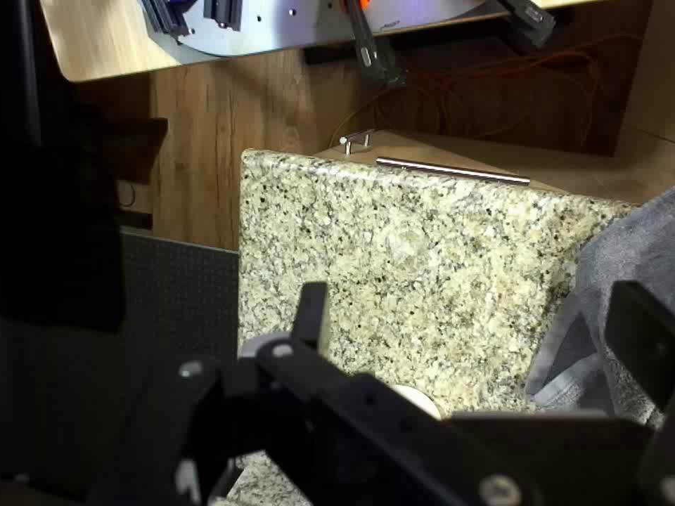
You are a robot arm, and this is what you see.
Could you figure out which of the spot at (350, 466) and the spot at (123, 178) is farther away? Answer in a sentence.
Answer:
The spot at (123, 178) is more distant.
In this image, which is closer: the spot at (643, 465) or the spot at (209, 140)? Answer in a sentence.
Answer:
That would be the spot at (643, 465).
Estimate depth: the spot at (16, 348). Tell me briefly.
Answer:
2.12 m or so.
